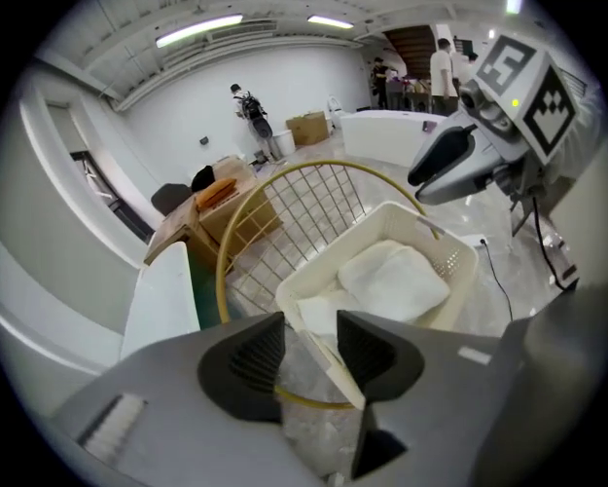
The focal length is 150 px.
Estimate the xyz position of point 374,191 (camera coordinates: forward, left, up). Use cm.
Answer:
(128.8, -67.8, 50.4)

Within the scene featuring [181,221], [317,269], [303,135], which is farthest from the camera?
[303,135]

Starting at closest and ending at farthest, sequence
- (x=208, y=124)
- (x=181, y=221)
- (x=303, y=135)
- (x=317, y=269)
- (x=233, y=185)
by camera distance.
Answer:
(x=317, y=269), (x=181, y=221), (x=233, y=185), (x=208, y=124), (x=303, y=135)

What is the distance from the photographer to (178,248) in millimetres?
694

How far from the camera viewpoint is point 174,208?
47.98 inches

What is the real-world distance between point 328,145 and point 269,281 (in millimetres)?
2815

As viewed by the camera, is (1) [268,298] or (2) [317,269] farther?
(1) [268,298]

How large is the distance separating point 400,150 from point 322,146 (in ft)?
5.656

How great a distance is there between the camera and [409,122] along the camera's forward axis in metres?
1.009

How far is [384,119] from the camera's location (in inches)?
46.65

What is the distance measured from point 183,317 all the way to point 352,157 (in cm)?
259.4

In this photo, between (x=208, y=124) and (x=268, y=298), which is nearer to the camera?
(x=268, y=298)

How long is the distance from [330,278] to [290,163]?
8.483 feet

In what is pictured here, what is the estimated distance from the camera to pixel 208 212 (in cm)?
99.0

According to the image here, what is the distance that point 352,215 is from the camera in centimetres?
113.8

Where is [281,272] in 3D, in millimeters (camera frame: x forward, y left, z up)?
(1015, 158, -203)

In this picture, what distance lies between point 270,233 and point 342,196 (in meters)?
0.774

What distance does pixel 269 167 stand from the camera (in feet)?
8.519

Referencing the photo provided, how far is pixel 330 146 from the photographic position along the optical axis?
2485 mm

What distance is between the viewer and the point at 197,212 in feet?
3.387

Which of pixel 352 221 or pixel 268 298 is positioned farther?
pixel 352 221

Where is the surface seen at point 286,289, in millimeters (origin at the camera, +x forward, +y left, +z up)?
(267, 33, -87)

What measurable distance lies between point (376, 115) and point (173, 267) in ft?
8.177
